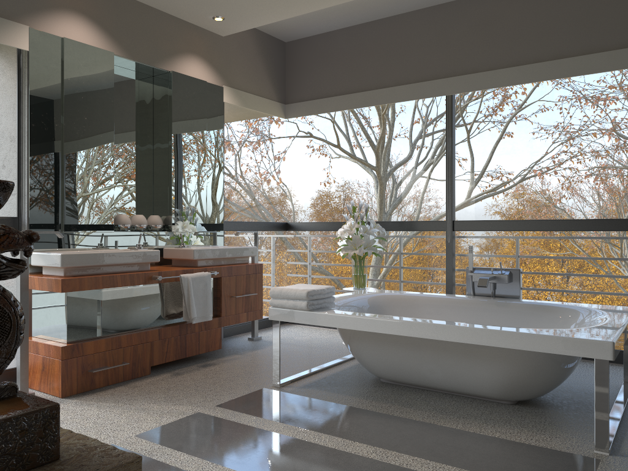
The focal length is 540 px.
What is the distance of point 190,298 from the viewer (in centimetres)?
391

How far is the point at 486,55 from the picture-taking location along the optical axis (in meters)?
4.59

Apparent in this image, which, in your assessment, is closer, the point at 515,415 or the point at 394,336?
the point at 515,415

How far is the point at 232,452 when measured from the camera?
7.97ft

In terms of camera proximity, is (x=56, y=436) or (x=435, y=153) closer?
(x=56, y=436)

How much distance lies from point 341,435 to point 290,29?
4.11 metres

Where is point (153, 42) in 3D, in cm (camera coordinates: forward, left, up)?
(436, 129, 150)

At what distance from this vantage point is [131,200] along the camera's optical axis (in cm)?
443

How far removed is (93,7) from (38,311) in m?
2.18

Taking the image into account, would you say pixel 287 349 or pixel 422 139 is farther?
pixel 422 139

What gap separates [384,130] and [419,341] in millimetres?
13032

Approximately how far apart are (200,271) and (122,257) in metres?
0.66

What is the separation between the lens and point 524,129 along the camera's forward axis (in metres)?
6.23

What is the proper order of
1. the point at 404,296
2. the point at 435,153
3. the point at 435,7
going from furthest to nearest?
the point at 435,153
the point at 435,7
the point at 404,296

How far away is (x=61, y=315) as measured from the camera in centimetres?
333

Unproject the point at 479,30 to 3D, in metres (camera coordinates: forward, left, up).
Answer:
(4.61, -1.41, 1.69)

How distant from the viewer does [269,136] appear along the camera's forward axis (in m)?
17.3

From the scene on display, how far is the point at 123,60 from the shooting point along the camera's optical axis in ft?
13.7

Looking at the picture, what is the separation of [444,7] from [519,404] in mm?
3403

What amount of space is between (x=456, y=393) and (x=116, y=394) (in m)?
2.06

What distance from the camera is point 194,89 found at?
468 cm

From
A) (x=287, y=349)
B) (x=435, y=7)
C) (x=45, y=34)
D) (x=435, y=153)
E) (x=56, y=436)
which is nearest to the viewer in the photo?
(x=56, y=436)

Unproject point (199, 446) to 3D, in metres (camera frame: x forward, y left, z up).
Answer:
(2.50, 0.53, -1.00)
